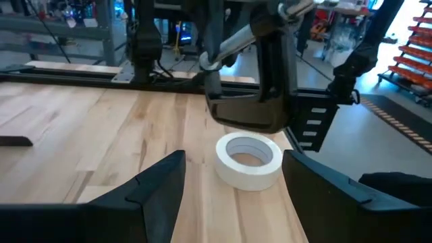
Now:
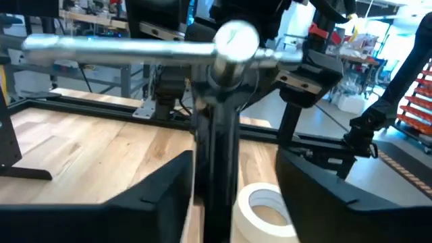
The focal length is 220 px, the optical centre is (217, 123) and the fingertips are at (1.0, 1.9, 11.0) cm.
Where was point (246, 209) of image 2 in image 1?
[225, 157]
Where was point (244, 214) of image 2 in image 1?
[221, 160]
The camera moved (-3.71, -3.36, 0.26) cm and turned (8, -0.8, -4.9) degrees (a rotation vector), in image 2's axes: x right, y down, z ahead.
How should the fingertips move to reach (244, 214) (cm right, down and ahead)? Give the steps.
Match in image 1: (221, 160)
Lens distortion: small
Without the rotation = (221, 160) rotated by (-8, 0.8, 4.9) degrees = (220, 193)
Shift in x = 220 - 244 = -24 px
Pixels from centre = 220 - 217 = 3 px
Depth = (focal length · move right - pixels from centre · move ahead) / shift = (220 · (-3.71) - 3 · 0.26) / (-24) = (-816.2 - 0.78) / (-24) = -816.98 / (-24) = 34.0 cm
Right of the camera ≈ 4.1 cm
Down from the camera ≈ 14.2 cm
From the fingertips = (right, down, depth) - fingertips = (4.1, 14.2, 34.0) - (1.0, 1.9, 11.0) = (3.1, 12.3, 23.0) cm
Between the fingers? no
